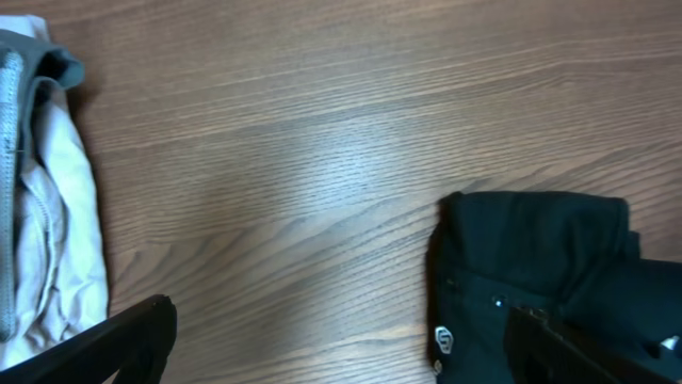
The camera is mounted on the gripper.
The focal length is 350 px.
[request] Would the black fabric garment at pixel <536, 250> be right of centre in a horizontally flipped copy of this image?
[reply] no
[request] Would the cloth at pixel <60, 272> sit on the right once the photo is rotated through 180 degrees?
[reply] yes
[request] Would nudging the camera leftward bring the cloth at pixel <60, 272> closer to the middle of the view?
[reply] yes
